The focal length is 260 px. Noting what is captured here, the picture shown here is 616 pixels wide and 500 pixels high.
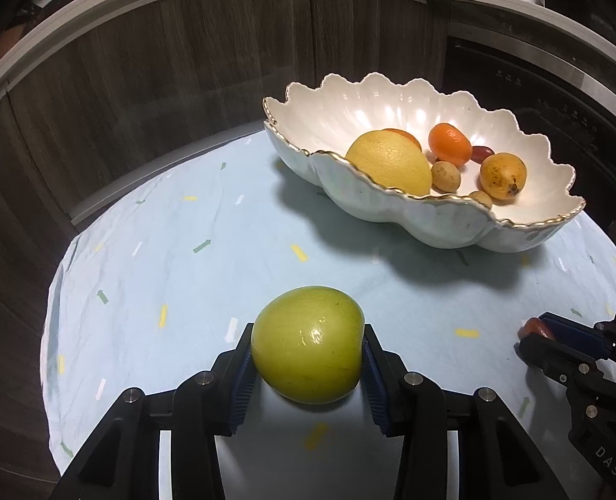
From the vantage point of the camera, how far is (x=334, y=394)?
0.083 meters

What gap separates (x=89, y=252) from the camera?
0.580 ft

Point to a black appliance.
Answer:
(561, 119)

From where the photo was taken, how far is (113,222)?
0.203 m

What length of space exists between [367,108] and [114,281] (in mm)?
315

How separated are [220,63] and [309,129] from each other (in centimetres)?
30.1

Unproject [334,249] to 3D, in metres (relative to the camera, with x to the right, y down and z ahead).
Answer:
(0.017, 0.000, 0.167)

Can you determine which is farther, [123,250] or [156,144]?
[156,144]

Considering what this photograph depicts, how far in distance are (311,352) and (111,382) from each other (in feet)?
0.417

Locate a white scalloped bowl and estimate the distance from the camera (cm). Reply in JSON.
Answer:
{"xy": [395, 215], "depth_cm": 12.7}

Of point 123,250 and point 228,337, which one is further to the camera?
point 123,250

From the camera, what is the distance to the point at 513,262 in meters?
0.150

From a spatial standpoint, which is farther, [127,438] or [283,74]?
[283,74]

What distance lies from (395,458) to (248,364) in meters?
0.080

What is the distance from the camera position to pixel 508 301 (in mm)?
130

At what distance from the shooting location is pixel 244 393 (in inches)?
3.13

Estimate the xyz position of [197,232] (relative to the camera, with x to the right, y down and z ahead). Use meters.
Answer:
(-0.085, -0.014, 0.184)

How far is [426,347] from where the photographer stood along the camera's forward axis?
119mm

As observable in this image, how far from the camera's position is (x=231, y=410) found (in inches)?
2.50

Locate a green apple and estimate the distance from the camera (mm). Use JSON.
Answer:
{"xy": [307, 343], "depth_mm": 81}
